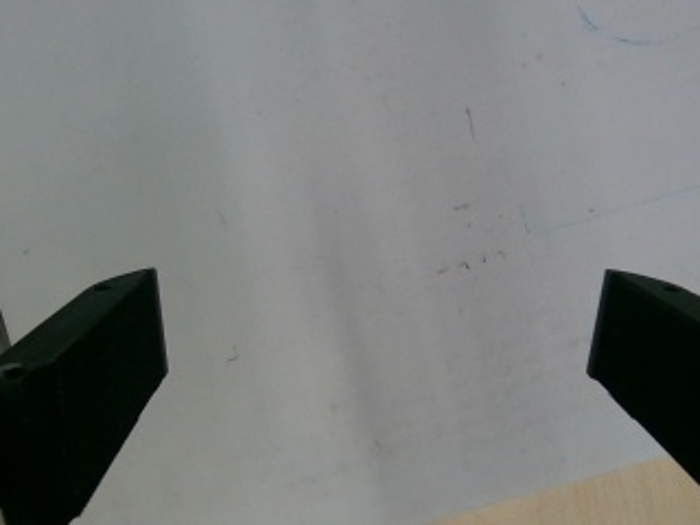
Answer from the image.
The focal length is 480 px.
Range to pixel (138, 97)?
218 mm.

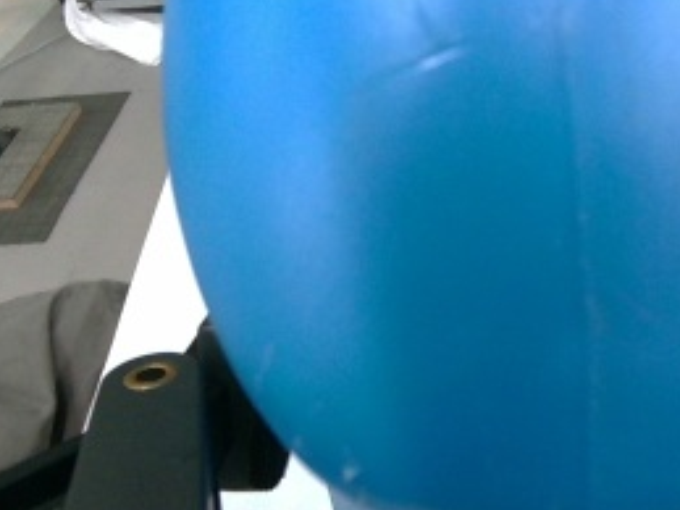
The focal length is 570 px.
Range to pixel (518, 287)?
49 mm.

